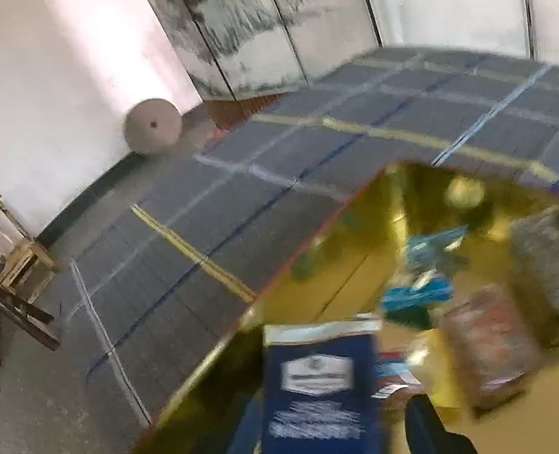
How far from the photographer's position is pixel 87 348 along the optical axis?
28.3cm

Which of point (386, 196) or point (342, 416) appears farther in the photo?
point (386, 196)

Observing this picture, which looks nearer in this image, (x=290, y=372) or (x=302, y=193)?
(x=290, y=372)

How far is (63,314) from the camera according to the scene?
0.345m

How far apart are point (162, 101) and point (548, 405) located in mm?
3035

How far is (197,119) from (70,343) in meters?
3.033

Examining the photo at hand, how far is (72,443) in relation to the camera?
3.325 feet

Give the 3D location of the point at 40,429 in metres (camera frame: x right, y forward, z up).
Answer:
(-1.065, 1.128, -0.767)

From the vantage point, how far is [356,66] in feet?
1.923

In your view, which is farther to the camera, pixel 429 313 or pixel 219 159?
pixel 219 159

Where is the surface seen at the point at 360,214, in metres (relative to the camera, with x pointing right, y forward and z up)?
(0.046, 0.208, 0.008)

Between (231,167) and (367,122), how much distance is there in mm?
161

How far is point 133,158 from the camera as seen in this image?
284.1 centimetres

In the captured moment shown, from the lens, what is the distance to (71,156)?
252.5 cm

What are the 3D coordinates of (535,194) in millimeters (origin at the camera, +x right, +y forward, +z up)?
(134, 160, 25)

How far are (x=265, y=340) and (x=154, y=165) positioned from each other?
2736mm

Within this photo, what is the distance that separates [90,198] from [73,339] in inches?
109.57

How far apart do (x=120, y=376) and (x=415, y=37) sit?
118.7cm

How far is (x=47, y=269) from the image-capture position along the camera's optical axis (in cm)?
214.6

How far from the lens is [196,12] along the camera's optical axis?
159.7 centimetres

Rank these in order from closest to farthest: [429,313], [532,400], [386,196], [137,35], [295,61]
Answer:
[532,400] → [429,313] → [386,196] → [295,61] → [137,35]

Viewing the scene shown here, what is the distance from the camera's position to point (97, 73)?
242.2 cm

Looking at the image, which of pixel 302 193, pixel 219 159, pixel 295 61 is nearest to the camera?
pixel 302 193
